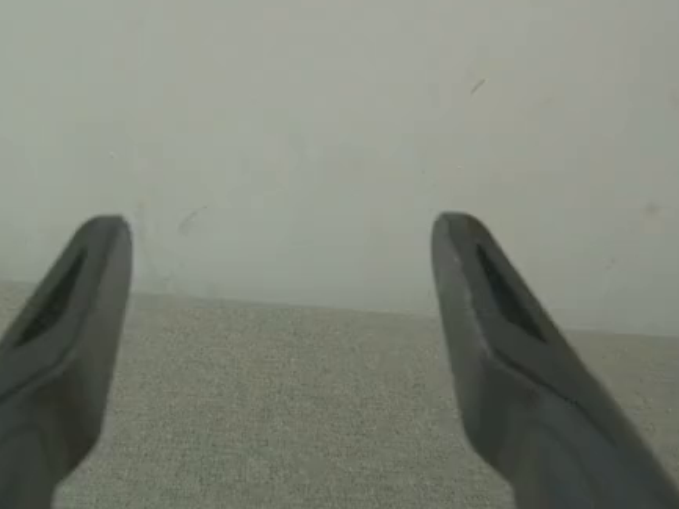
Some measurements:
[request] Can you tell how far the spot at pixel (479, 506) is from the camera?
[reply] roughly 331 millimetres
[request] Can you tell how far the spot at pixel (537, 66) is from the camera?
[reply] roughly 546 millimetres
[request] Can you tell how far the spot at pixel (479, 285) is from the camera?
[reply] roughly 92 millimetres
[request] Can you tell how far the spot at pixel (54, 171) is from the camera?
[reply] roughly 572 millimetres
[request] Can you tell how far the spot at pixel (432, 160) is from the camera?
[reply] roughly 578 millimetres
[request] Can you tell how far the spot at pixel (400, 492) is from the camera?
[reply] roughly 332 millimetres
